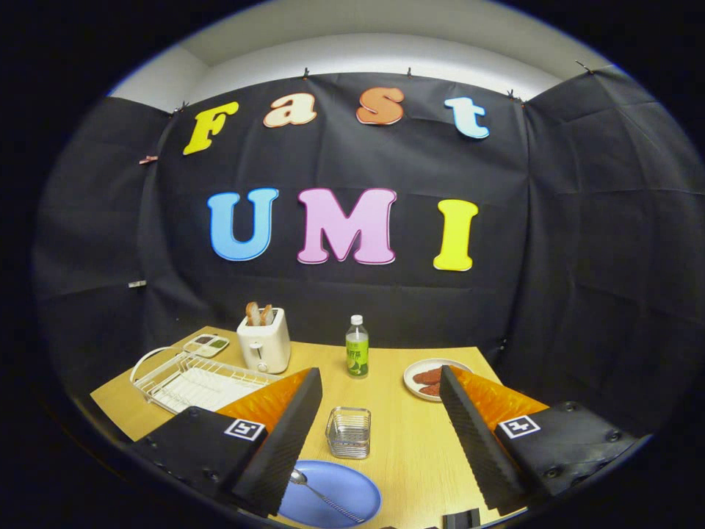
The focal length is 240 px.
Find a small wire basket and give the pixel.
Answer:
(348, 432)

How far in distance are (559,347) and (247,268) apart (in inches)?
49.40

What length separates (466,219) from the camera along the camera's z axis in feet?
2.62

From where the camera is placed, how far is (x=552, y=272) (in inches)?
27.10

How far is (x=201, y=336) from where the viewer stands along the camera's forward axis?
0.77 m

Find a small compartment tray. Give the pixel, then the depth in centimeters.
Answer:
(208,344), 71.4 centimeters

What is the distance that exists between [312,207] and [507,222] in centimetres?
74.7

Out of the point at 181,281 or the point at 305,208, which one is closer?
the point at 305,208

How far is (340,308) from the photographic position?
0.86 m

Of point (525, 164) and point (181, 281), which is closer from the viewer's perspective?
point (525, 164)

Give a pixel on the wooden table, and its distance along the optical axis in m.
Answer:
(407, 440), 0.347 m

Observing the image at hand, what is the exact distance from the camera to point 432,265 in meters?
0.83

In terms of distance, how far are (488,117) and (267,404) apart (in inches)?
46.70

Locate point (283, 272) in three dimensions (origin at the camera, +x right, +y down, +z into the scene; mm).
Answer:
(-254, 30, 853)

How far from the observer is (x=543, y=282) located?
731 mm

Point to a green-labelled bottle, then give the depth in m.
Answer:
[357,347], 0.572 m

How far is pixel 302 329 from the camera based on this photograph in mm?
881

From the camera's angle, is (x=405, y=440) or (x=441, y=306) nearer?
(x=405, y=440)

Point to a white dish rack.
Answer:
[191, 380]

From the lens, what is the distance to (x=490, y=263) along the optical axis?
82.0 cm

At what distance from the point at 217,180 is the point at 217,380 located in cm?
83.8

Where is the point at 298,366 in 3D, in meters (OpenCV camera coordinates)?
(-0.176, 0.354, 0.669)

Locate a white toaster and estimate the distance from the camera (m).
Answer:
(265, 341), 0.572 m
